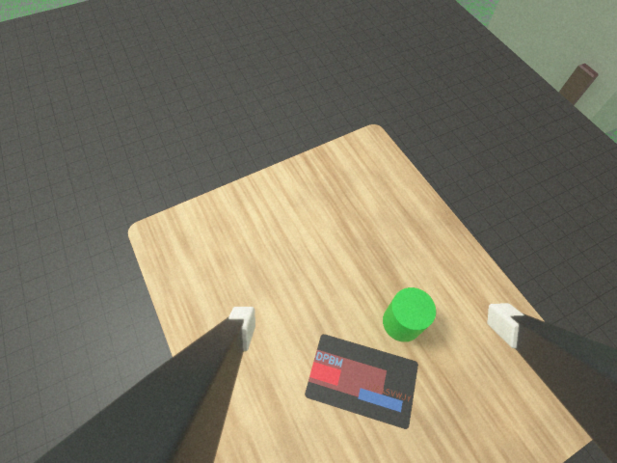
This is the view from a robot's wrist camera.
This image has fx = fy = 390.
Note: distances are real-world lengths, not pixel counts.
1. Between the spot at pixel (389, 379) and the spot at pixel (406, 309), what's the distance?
6.4 centimeters.
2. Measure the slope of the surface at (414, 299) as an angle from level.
0°.
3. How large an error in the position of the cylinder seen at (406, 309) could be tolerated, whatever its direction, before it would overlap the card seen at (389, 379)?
1.2 centimeters.
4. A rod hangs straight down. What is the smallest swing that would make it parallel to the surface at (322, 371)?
90°.
